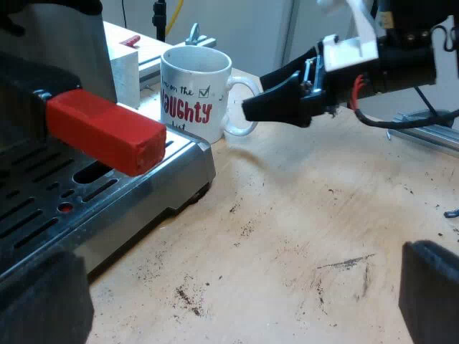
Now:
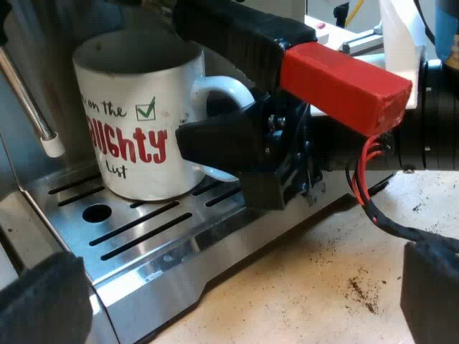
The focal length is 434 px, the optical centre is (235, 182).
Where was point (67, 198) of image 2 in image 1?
out of view
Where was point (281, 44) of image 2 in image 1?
[41, 95]
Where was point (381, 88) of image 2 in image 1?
[135, 136]
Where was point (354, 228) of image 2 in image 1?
[179, 238]
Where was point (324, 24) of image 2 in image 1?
[139, 36]
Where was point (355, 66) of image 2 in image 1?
[114, 115]
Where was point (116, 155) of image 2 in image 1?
out of view
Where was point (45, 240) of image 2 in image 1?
out of view
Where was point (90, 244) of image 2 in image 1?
out of view
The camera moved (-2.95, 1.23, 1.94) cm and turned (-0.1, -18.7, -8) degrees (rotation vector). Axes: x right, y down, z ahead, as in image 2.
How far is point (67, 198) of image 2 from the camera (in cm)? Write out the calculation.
In image 1: out of view, so can't triangulate
Depth ≈ 30.2 cm
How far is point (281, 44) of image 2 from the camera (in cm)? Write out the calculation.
In image 1: (41, 95)
Lens distortion: small
Corrected for the turn = (41, 95) rotated by (0.1, 18.7, 8) degrees = (206, 86)
Shift in x = 206 - 281 = -75 px
Pixels from centre = 206 - 235 = -29 px
Depth = (focal length * move right - pixels from centre * move ahead) / shift = (434 * (-2.95) - (-29) * 1.94) / (-75) = (-1280.3 - (-56.26)) / (-75) = -1224.04 / (-75) = 16.3 cm
